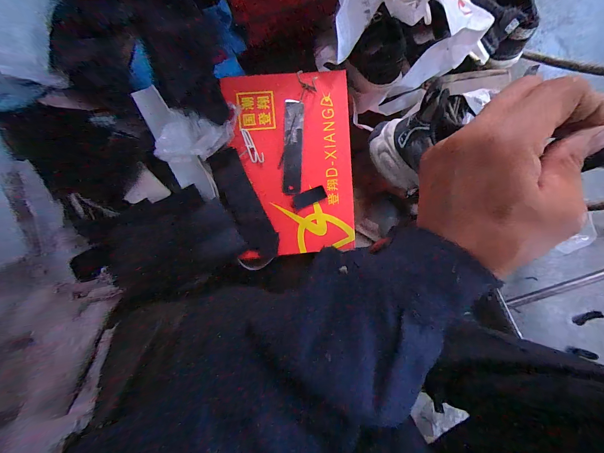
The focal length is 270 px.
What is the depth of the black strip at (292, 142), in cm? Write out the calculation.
Opposite edges: (294, 100), (290, 195)
Real span ≈ 17.0 cm
Apparent span = √((294 - 290)² + (195 - 100)²) = 95 px
Distance = focal length × real span / apparent span = 270 × 17.0 / 95 = 48.3 cm
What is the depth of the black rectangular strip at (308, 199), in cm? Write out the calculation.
Opposite edges: (292, 205), (326, 192)
Real span ≈ 6.5 cm
Apparent span = √((326 - 292)² + (205 - 192)²) = 36 px
Distance = focal length × real span / apparent span = 270 × 6.5 / 36 = 48.8 cm
